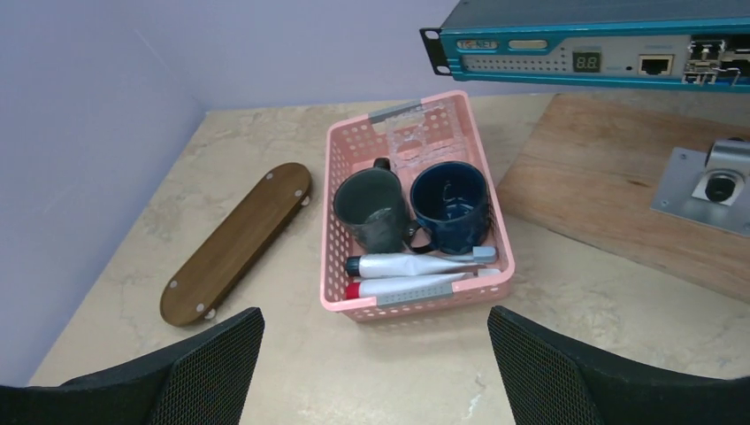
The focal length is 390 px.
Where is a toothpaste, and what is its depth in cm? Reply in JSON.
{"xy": [411, 262], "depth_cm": 46.3}
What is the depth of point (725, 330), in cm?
36.5
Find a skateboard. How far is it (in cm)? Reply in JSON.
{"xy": [234, 243], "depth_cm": 58.6}
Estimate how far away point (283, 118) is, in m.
0.773
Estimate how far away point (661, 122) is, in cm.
49.5
